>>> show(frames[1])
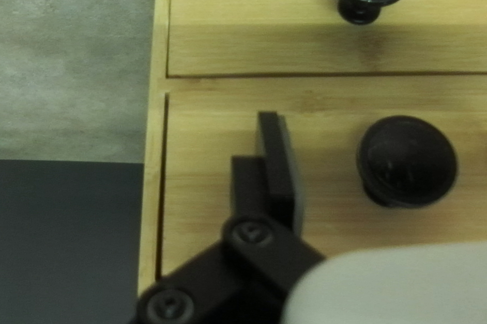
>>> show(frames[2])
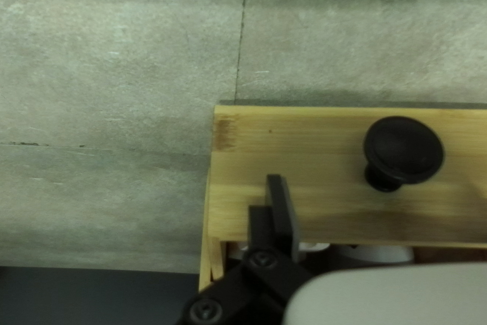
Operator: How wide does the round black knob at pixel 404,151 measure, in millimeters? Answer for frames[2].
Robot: 33 mm
